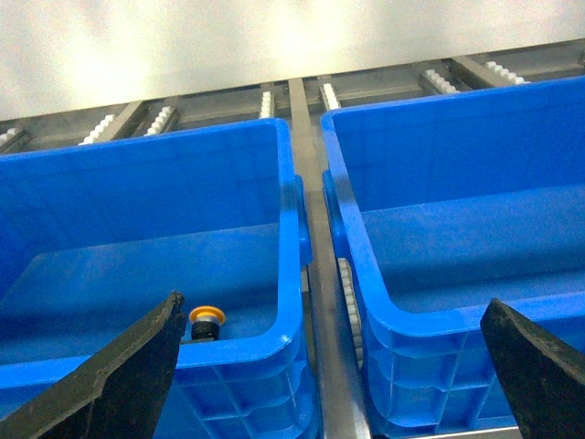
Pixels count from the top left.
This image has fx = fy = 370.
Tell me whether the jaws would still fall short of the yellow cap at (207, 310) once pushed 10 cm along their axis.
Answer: Yes.
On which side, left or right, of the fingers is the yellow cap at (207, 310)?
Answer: left
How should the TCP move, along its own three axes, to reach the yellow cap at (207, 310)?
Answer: Left: 11.4 cm, down: 20.6 cm and forward: 22.2 cm.
